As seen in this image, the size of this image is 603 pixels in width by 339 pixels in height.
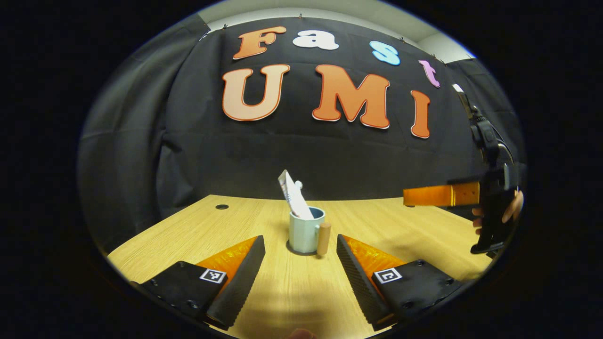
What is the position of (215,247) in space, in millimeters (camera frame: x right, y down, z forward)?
(-223, 219, 297)

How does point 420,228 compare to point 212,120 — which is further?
point 212,120

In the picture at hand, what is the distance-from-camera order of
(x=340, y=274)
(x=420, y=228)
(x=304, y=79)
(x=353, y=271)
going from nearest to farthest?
(x=353, y=271) < (x=340, y=274) < (x=420, y=228) < (x=304, y=79)

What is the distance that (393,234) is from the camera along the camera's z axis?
38.6 centimetres

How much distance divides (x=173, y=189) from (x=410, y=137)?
4.194 ft

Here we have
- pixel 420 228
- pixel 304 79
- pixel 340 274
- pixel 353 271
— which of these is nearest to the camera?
pixel 353 271

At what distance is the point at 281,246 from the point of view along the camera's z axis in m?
0.350

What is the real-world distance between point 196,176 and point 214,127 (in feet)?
0.979

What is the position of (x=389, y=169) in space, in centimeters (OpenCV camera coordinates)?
(47.6, -2.2, 71.7)

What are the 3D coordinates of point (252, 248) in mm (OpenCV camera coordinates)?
(-43, 75, 111)

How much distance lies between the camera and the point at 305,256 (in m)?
0.311

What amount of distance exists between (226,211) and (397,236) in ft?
2.087

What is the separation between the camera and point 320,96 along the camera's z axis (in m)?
0.604

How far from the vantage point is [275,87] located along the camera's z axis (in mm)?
584

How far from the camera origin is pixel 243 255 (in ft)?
0.320

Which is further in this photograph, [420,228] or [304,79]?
[304,79]

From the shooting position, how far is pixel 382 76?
1.848 feet

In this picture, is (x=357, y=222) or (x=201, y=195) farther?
(x=201, y=195)

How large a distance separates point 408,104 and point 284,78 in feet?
2.280

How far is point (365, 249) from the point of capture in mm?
105

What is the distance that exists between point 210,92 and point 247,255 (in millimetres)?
846

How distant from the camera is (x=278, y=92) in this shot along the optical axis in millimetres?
591

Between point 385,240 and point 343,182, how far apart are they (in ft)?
1.346
